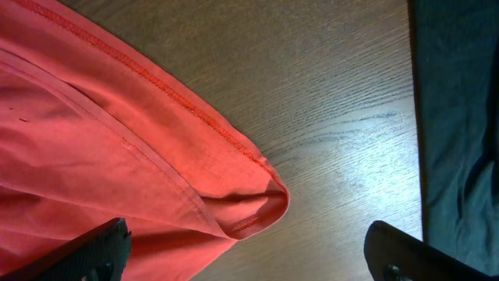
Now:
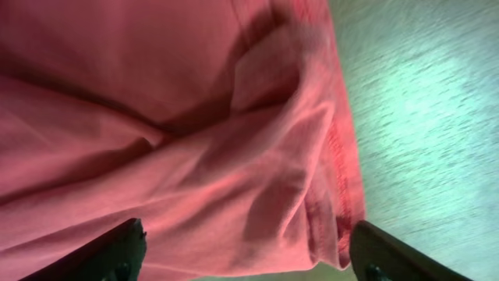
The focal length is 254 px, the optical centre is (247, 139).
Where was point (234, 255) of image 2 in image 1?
out of view
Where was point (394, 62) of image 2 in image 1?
[335, 207]
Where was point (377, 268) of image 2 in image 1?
on the gripper
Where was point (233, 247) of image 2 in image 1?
out of view
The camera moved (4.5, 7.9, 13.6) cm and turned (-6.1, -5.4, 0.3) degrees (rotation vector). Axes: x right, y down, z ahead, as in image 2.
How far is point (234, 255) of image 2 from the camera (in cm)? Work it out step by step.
Same point in image 1: out of view, so can't triangulate
Depth ≈ 17.5 cm
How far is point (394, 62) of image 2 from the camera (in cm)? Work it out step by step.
Same point in image 1: (335, 207)
Lens distortion: small
Without the rotation = (335, 207) rotated by (6.1, 5.4, -0.3) degrees = (361, 180)
Parallax in y = 180 - 62 = 118 px
Pixels from centre = 180 - 139 = 41 px
Depth = (focal length * move down - pixels from centre * move ahead) / parallax = (254 * 7.9 - 41 * 13.6) / 118 = (2006.6 - 557.6) / 118 = 1449 / 118 = 12.3 cm
